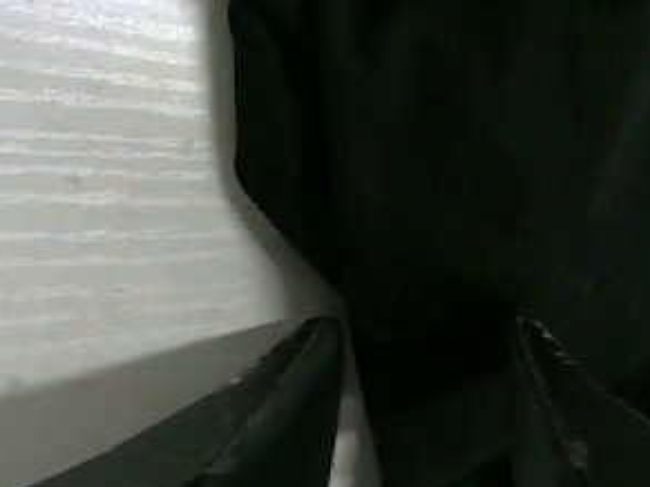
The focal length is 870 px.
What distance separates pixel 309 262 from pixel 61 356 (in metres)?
0.040

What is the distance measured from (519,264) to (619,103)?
3.8cm

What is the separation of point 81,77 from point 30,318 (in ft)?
0.109

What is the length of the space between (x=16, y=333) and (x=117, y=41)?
4.2 cm

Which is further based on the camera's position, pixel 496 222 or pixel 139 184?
pixel 496 222

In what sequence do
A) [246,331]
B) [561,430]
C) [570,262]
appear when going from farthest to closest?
[570,262], [246,331], [561,430]

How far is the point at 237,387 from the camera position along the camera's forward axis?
0.112 m

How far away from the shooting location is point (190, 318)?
0.139 m

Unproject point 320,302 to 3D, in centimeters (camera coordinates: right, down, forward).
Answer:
(0.0, 1.0, 15.3)

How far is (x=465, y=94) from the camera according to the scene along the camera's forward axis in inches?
5.59

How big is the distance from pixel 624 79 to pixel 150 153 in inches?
3.55

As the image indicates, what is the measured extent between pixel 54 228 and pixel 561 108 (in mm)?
88

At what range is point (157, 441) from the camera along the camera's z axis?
3.76 inches

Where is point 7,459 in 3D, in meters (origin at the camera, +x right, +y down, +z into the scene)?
(-0.043, 0.030, 0.127)

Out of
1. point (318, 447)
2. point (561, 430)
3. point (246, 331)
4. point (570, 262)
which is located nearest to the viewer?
point (561, 430)

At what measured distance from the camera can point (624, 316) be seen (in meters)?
0.190

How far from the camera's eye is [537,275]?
0.162 metres

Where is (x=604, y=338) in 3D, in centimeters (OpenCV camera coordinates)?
(6.2, 2.1, 18.8)

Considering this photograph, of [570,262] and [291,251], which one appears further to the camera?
[570,262]

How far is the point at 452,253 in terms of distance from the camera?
0.489 ft

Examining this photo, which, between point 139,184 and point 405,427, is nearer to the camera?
point 139,184

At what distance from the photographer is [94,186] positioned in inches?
4.92

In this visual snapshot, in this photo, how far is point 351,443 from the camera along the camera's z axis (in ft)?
0.541
